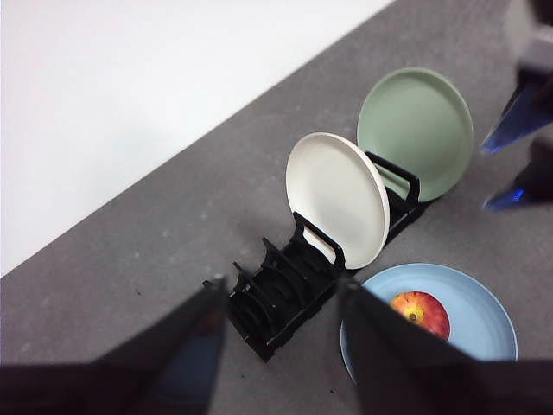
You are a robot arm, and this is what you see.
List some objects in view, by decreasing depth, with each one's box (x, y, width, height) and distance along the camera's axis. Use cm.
- green plate: [357, 67, 117, 134]; 58.7 cm
- black dish rack: [229, 152, 202, 209]; 57.2 cm
- white plate: [286, 132, 104, 137]; 56.1 cm
- blue plate: [340, 264, 178, 111]; 47.3 cm
- red apple: [391, 291, 59, 49]; 44.7 cm

